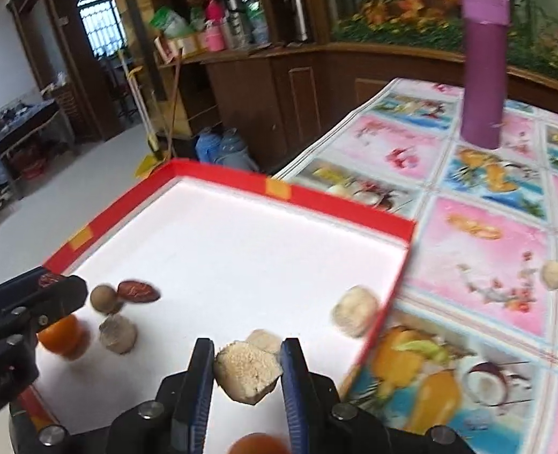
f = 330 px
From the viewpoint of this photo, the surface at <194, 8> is 1.681 meters away.
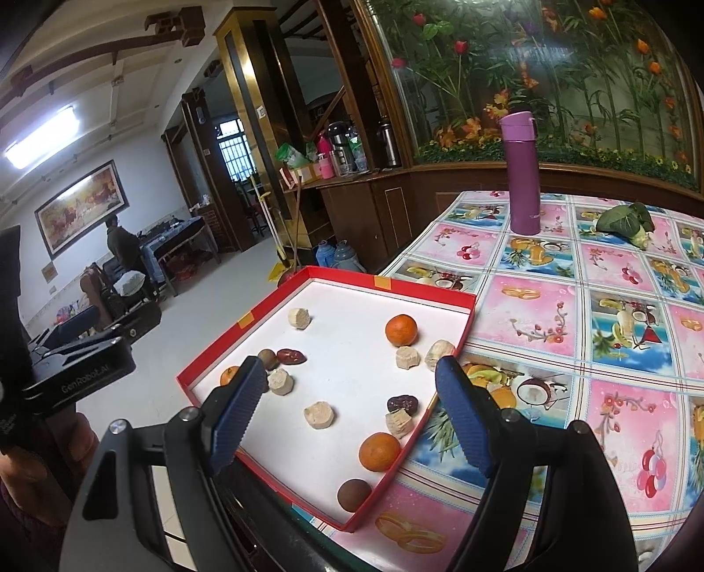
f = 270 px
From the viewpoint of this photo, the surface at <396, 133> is 1.315 meters away.
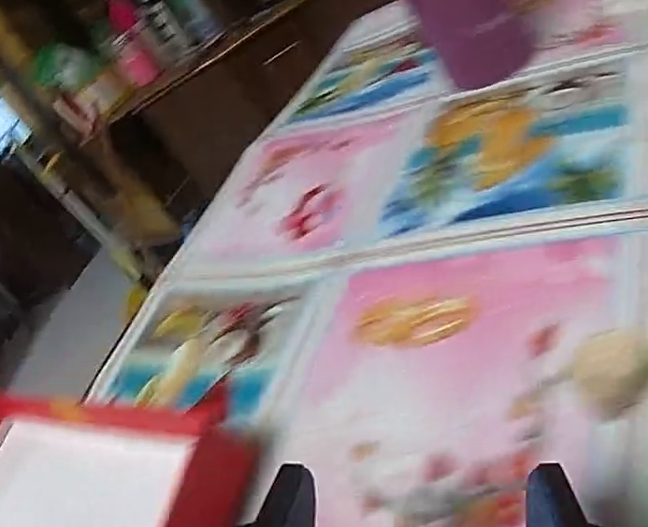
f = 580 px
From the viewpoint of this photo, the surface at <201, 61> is 1.422 meters away.
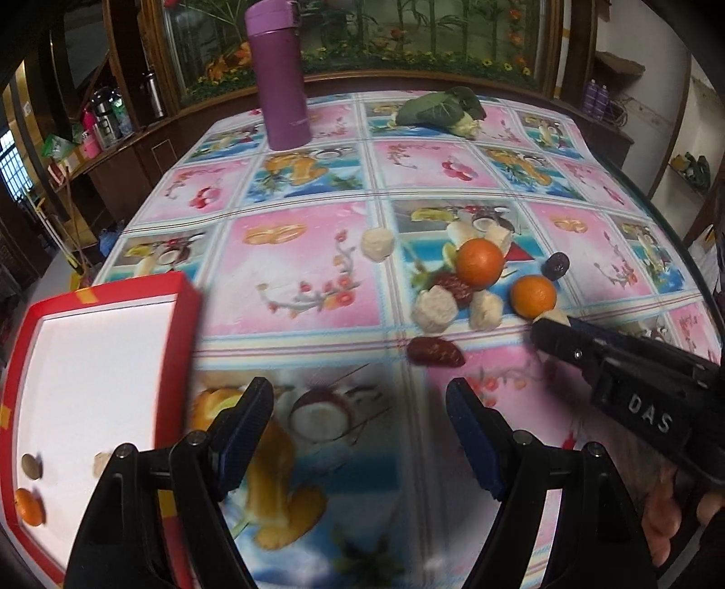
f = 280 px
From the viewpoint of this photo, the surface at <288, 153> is 0.315 meters away.
